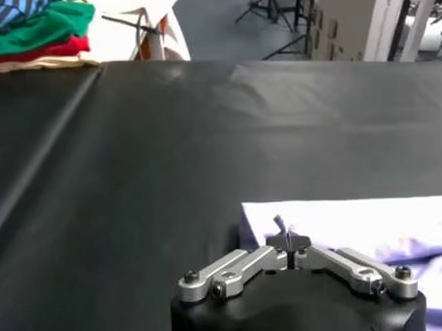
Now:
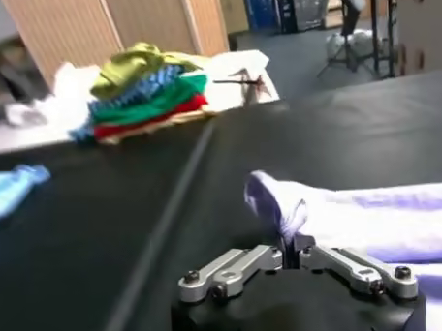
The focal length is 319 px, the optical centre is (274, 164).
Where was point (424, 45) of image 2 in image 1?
[339, 17]
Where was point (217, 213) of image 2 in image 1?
[80, 203]
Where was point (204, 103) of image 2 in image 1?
[82, 48]
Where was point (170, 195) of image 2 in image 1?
[21, 171]
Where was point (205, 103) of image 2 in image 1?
[85, 48]
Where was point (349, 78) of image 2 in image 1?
[267, 29]
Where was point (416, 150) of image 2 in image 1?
[303, 151]
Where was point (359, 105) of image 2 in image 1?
[260, 85]
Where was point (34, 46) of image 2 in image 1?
out of view
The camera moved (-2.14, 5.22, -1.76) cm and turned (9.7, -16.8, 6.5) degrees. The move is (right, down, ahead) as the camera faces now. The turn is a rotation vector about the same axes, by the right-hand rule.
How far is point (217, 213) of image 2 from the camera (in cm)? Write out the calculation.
Match in image 1: (80, 203)
Lens distortion: small
With the camera's turn undone = (80, 203) rotated by (-9.7, 16.8, -6.5) degrees = (195, 267)
Shift in y = 267 - 213 = 54 px
Pixels from centre = 267 - 164 = 103 px
Depth = (focal length × move down - pixels from centre × move ahead) / shift = (319 × 5.22 - 103 × (-1.76)) / 54 = (1665.18 - (-181.28)) / 54 = 1846.46 / 54 = 34.2 cm
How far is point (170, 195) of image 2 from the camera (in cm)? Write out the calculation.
Match in image 1: (21, 171)
Lens distortion: small
With the camera's turn undone = (21, 171) rotated by (-9.7, 16.8, -6.5) degrees = (149, 241)
Shift in y = 241 - 195 = 46 px
Pixels from centre = 241 - 164 = 77 px
Depth = (focal length × move down - pixels from centre × move ahead) / shift = (319 × 5.22 - 77 × (-1.76)) / 46 = (1665.18 - (-135.52)) / 46 = 1800.7 / 46 = 39.1 cm
